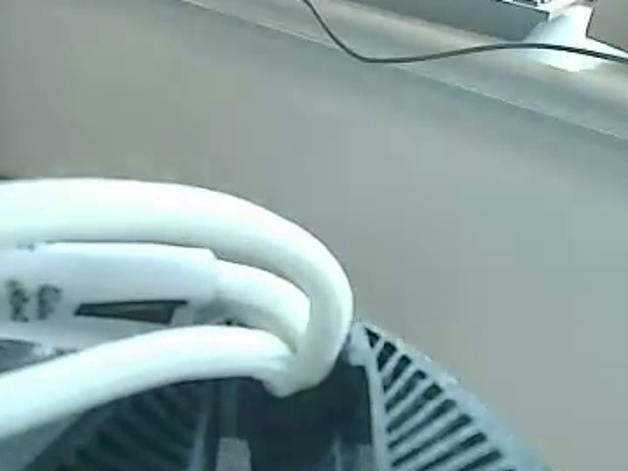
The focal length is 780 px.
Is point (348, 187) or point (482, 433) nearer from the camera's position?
point (482, 433)

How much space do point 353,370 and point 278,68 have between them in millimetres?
411

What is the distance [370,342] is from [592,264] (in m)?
0.352

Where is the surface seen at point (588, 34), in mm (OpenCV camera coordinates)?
(144, -105, 401)

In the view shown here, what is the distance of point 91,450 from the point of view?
0.094 m

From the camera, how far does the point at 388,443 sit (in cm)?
10.0

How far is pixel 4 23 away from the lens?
62.8 cm

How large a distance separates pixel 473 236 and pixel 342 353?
371mm

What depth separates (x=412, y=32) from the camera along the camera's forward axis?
425 mm

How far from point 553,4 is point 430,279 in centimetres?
18.3

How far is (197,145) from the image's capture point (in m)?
0.567

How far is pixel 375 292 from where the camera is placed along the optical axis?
524mm

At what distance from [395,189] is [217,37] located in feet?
0.518

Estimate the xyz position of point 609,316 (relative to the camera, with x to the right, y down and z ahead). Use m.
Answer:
(0.168, 0.046, 0.446)

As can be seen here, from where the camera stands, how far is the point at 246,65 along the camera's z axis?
1.696 ft

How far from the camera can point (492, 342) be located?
490 millimetres

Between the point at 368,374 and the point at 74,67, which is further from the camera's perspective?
the point at 74,67

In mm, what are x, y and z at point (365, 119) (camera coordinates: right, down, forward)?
(32, -72, 484)

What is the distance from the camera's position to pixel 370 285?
524 mm

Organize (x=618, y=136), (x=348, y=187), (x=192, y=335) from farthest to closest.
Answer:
(x=348, y=187)
(x=618, y=136)
(x=192, y=335)

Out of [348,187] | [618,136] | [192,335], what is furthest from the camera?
[348,187]

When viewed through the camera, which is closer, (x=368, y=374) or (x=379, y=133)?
(x=368, y=374)

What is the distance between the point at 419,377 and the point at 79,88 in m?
0.553
